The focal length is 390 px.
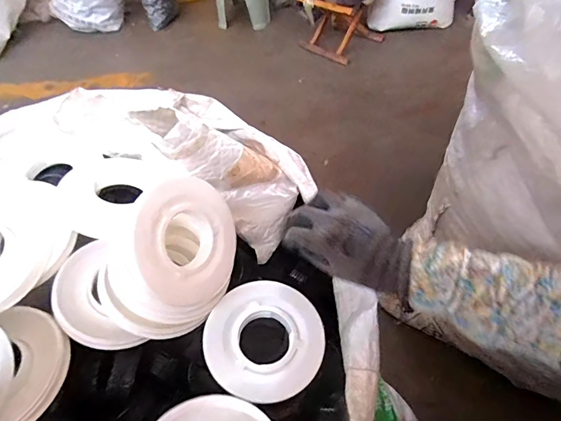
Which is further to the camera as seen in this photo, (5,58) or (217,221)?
(5,58)

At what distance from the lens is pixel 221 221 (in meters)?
0.45

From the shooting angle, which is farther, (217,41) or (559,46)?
(217,41)

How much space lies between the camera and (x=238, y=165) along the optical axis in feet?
1.54

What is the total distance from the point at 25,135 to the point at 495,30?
0.62m

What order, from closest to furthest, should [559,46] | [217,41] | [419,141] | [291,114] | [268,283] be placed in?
1. [559,46]
2. [268,283]
3. [419,141]
4. [291,114]
5. [217,41]

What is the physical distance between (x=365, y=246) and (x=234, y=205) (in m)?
0.19

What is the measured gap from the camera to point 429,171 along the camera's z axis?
1.46 metres

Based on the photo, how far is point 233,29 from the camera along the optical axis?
2.08 meters

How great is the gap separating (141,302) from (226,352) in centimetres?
10.3

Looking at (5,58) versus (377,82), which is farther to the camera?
(5,58)

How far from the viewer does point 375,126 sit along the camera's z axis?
1492 mm

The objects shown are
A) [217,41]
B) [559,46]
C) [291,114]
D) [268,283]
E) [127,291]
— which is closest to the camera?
[559,46]

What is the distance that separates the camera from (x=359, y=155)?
1537 mm

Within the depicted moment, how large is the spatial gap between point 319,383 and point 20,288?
0.36m

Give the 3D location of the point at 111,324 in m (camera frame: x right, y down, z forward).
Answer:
(-0.176, 0.119, 0.423)

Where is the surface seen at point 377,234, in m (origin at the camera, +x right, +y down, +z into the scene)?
(0.102, 0.025, 0.408)

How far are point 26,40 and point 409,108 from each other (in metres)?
2.04

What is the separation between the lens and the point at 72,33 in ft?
7.08

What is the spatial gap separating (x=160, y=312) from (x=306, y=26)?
178.5 cm

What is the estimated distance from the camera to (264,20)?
199.9 centimetres

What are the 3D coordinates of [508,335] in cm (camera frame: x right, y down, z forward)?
(22.5, 12.3, 37.5)

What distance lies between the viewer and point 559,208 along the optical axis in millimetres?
435
